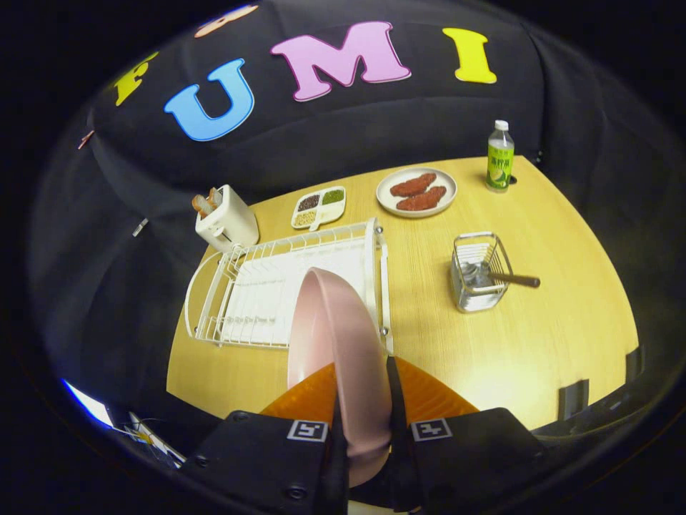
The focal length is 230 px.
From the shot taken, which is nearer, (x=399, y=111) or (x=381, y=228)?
(x=381, y=228)

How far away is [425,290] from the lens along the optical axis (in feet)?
1.258

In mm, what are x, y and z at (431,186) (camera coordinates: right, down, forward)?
(223, -213, 547)

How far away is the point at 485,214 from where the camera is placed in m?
0.443

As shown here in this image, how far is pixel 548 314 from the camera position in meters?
0.263

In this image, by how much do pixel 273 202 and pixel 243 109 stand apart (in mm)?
397

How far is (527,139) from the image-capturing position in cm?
58.9

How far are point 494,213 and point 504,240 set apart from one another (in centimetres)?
9.1

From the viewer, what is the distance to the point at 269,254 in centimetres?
58.5

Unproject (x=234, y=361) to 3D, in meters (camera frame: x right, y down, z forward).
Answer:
(-0.244, 0.252, 0.424)

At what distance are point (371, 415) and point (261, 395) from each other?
1.310 feet

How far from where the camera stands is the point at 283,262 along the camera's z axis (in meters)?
0.544

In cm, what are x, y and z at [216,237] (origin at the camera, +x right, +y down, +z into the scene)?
(-33.4, -6.3, 55.0)

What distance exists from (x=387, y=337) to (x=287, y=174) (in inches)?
27.01

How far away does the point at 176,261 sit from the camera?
89.8 centimetres

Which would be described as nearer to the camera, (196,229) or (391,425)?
(391,425)

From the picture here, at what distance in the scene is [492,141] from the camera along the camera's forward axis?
375 millimetres

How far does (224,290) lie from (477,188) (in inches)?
28.50

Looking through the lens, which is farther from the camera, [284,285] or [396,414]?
[284,285]

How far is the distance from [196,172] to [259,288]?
2.030 feet

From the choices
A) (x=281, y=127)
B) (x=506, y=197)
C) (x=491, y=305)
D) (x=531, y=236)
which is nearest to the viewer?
(x=491, y=305)

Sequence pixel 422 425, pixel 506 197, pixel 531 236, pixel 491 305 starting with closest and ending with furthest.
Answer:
pixel 422 425, pixel 491 305, pixel 531 236, pixel 506 197

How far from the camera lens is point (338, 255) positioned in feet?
1.613
